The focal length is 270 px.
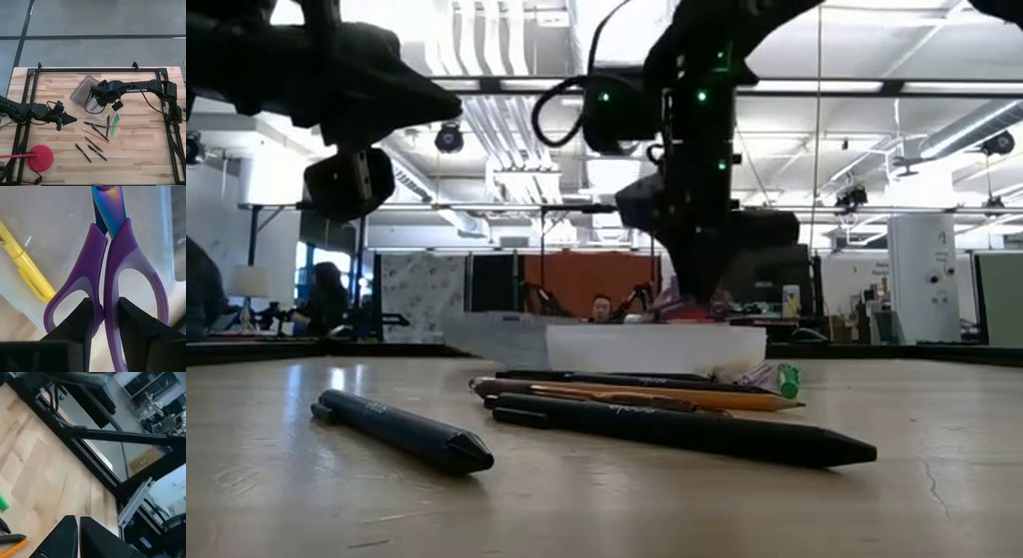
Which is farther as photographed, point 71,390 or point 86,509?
point 71,390

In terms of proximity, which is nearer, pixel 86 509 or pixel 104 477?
pixel 86 509

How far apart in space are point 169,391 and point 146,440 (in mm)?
4411

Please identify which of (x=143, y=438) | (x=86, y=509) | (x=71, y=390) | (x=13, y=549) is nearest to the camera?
(x=13, y=549)

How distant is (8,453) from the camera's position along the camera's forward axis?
442 millimetres

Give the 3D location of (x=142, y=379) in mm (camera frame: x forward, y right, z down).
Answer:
(4880, 823, -1457)

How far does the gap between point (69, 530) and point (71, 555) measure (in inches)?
0.75

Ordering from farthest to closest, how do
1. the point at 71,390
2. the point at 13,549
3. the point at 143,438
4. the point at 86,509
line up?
the point at 71,390 → the point at 143,438 → the point at 86,509 → the point at 13,549

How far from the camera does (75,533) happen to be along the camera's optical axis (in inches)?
3.38

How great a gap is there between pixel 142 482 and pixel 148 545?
20.8cm

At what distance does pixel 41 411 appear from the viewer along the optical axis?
0.64 meters

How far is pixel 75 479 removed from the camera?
611 mm

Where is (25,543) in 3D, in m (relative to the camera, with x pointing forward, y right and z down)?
(0.340, -0.088, 0.102)

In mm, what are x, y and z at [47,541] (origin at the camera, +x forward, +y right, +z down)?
(79, -14, 23)

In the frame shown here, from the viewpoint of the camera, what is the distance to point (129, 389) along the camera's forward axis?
495.3 cm

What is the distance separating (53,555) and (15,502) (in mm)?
331

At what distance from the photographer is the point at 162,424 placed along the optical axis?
490.6 cm

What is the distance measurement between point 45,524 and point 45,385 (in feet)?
1.25

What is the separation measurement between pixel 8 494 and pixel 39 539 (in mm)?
79

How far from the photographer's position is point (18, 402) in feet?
1.94

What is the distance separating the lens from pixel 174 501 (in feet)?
14.93

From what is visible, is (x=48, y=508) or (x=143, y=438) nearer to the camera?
(x=48, y=508)

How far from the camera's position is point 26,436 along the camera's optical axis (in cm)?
53.1
